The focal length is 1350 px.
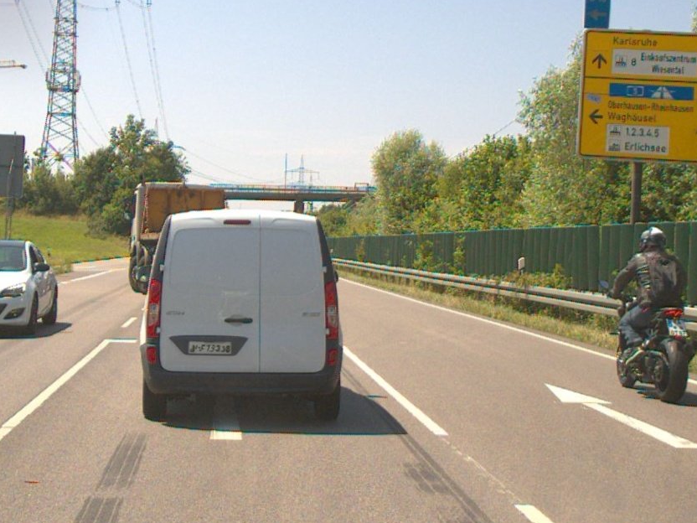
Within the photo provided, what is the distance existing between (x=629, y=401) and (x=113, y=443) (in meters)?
5.93

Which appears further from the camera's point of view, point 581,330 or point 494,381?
point 581,330

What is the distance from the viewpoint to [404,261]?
5138cm

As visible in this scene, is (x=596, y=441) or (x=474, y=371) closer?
(x=596, y=441)

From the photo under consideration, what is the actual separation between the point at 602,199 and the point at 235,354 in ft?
78.5

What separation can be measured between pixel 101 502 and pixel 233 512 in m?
0.82

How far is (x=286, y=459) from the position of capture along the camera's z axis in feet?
31.6

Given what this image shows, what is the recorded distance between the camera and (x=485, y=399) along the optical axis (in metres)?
13.9

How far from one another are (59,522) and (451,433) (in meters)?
4.52

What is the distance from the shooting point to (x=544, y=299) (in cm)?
2838

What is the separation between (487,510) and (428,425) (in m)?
3.64

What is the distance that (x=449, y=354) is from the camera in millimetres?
19306

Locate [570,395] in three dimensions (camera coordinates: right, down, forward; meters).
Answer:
(2.29, 1.32, 14.31)

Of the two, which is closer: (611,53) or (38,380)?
(38,380)

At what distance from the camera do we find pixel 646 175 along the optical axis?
30.9 metres

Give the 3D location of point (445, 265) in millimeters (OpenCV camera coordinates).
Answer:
(2987, 103, 42390)

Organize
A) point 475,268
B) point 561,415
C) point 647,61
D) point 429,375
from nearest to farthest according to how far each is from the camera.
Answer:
point 561,415
point 429,375
point 647,61
point 475,268

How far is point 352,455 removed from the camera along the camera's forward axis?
9880 mm

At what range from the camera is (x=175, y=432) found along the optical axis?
10.7m

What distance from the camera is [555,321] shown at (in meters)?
26.3

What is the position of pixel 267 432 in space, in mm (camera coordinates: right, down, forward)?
(-657, 1317, 10962)

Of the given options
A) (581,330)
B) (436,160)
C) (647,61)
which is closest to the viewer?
(581,330)

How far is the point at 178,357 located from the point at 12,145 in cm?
4687
